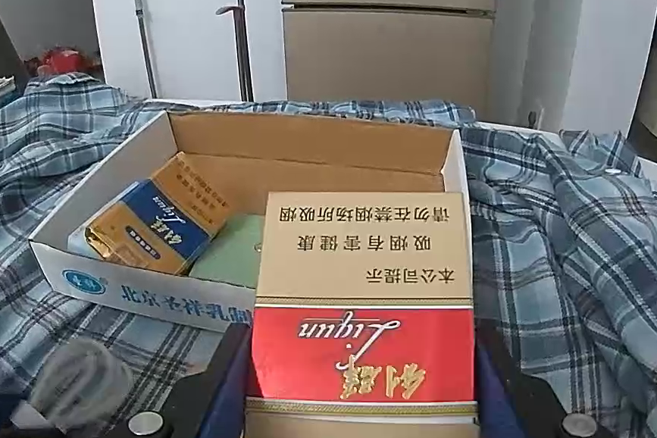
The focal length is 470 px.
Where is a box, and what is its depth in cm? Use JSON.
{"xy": [360, 408], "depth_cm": 10.0}
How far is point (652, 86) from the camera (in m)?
1.186
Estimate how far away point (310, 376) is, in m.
0.105
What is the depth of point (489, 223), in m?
0.311
